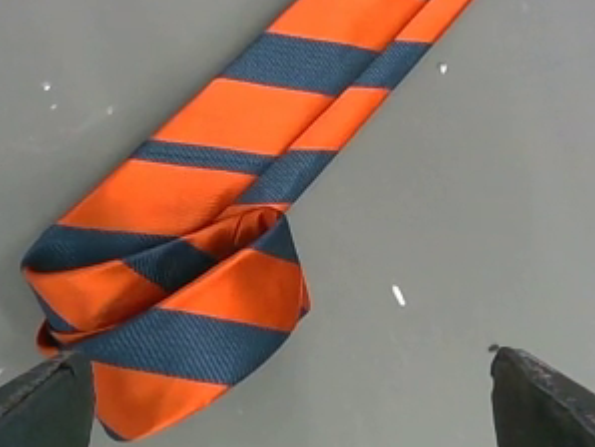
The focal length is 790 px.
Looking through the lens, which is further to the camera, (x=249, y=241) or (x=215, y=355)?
(x=249, y=241)

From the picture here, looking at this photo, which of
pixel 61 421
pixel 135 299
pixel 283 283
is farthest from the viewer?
pixel 283 283

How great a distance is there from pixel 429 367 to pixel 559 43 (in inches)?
5.78

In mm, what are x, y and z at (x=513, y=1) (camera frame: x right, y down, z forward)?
(88, -90, 325)

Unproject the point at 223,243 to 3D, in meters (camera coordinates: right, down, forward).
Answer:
(-0.024, 0.007, 0.250)

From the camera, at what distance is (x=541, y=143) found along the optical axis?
322 millimetres

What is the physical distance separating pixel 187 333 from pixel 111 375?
2.4 centimetres

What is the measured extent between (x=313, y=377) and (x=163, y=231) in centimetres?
7.6

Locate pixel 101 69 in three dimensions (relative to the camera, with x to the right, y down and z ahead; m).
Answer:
(-0.066, -0.051, 0.263)

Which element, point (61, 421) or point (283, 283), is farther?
point (283, 283)

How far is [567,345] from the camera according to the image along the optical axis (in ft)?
1.039

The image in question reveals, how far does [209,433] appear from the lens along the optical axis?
10.30 inches

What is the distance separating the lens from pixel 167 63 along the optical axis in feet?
0.891

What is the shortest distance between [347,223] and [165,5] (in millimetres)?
100

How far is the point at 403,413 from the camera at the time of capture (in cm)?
28.8

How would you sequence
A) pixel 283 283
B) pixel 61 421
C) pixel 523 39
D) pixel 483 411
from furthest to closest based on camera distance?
pixel 523 39 → pixel 483 411 → pixel 283 283 → pixel 61 421

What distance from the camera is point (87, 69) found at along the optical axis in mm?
262

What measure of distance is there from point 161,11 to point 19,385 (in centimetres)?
18.1

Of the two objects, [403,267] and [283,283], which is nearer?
[283,283]

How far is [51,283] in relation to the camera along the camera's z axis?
0.712 feet

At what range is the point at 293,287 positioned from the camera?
9.84 inches

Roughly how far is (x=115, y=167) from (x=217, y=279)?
0.062 metres

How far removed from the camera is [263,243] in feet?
0.788
